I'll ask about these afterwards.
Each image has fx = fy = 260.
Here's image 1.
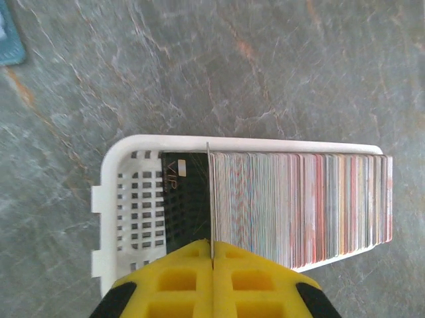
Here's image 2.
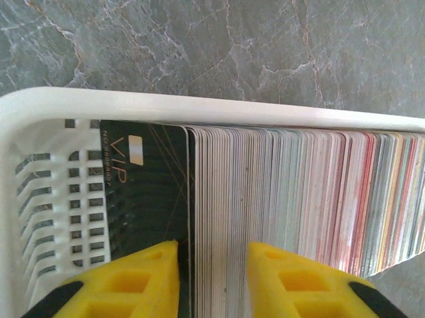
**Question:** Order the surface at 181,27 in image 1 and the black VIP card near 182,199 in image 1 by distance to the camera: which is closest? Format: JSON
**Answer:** {"result": "black VIP card near 182,199 in image 1"}

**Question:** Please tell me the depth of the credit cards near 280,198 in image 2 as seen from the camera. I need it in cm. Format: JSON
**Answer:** {"result_cm": 9.8}

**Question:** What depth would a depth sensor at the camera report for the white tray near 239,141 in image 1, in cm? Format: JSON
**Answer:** {"result_cm": 17.3}

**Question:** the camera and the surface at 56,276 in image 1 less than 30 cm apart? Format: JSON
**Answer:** {"result": true}

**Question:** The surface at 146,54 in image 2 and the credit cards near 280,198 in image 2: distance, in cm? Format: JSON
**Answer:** {"result_cm": 8.7}

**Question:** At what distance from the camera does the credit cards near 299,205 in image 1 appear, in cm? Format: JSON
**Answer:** {"result_cm": 18.7}

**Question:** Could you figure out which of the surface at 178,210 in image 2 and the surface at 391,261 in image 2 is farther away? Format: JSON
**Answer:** {"result": "surface at 391,261 in image 2"}

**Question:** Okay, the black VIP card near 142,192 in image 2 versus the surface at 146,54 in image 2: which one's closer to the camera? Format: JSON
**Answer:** {"result": "black VIP card near 142,192 in image 2"}

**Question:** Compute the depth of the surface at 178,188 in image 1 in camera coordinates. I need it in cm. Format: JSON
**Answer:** {"result_cm": 17.0}

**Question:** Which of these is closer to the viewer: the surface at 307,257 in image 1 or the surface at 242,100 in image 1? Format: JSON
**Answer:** {"result": "surface at 307,257 in image 1"}

